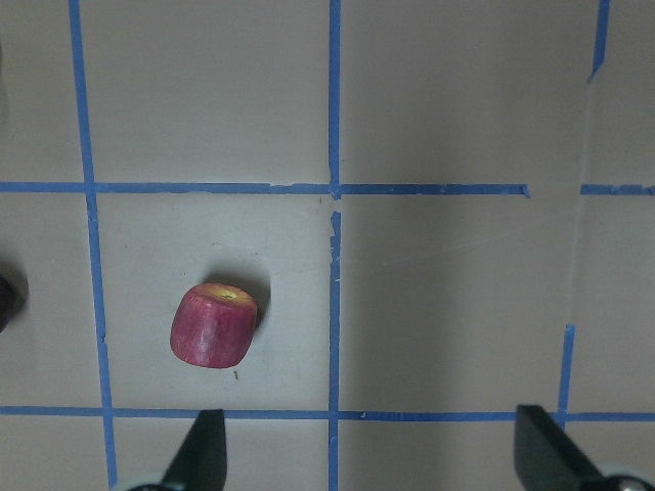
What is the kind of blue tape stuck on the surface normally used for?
Masking or marking off areas
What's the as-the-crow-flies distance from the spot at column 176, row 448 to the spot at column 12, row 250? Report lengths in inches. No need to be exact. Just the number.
10
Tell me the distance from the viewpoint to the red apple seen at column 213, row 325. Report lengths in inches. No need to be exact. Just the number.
16
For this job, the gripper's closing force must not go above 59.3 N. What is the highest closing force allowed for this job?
59.3 N
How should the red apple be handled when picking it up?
Close the fingers gently around its sides so it doesn't get bruised.
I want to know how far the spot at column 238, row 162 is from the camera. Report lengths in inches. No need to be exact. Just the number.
18
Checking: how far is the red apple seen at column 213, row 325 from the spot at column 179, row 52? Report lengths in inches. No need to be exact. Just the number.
10
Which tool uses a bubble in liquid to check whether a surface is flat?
A spirit level
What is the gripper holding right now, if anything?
Nothing
